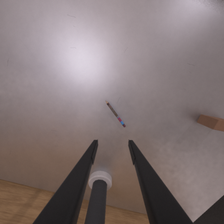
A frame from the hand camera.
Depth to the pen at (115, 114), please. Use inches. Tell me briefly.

I'd say 9.8 inches.

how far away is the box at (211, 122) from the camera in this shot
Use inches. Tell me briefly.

That's 8.7 inches.

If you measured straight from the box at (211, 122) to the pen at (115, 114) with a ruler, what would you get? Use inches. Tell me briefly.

~10.0 inches

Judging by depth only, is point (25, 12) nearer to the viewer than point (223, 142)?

yes

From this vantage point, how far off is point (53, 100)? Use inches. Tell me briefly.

About 9.8 inches.

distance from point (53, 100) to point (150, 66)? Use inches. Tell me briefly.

Approximately 11.3 inches.

